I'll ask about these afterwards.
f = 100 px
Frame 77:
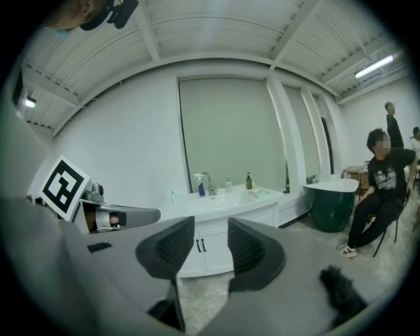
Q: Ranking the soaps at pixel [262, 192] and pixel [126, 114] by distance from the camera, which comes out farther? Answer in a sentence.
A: Looking at the soaps at pixel [262, 192] and pixel [126, 114], the one further back is pixel [126, 114].
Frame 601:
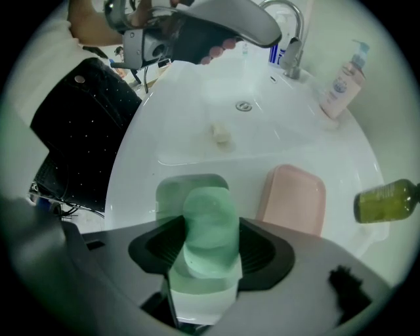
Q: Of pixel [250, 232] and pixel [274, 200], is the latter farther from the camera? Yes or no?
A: yes
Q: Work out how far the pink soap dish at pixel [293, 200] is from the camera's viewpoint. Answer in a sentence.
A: In camera coordinates, the pink soap dish at pixel [293, 200] has a depth of 0.088 metres.
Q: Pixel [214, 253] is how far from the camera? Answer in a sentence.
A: The camera is separated from pixel [214, 253] by 0.078 metres.
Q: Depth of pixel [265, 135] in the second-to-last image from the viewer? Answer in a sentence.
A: The estimated depth of pixel [265, 135] in the second-to-last image from the camera is 1.373 metres.
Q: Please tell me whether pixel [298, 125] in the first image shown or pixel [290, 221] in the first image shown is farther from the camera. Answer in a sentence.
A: Of pixel [298, 125] in the first image shown and pixel [290, 221] in the first image shown, the one farther from the camera is pixel [298, 125] in the first image shown.
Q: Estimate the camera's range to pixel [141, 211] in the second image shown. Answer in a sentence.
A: Pixel [141, 211] in the second image shown has a depth from the camera of 0.103 metres.
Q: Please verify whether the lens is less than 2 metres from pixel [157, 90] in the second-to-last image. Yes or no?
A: yes
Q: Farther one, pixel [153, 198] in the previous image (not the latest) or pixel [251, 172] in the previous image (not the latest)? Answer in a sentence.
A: Comparing how far pixel [153, 198] in the previous image (not the latest) and pixel [251, 172] in the previous image (not the latest) are from the camera, the farther is pixel [251, 172] in the previous image (not the latest).
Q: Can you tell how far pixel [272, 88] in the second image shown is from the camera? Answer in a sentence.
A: From the look of it, pixel [272, 88] in the second image shown is 0.252 metres from the camera.
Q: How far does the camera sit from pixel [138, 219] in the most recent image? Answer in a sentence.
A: The distance from the camera to pixel [138, 219] in the most recent image is 0.098 metres.
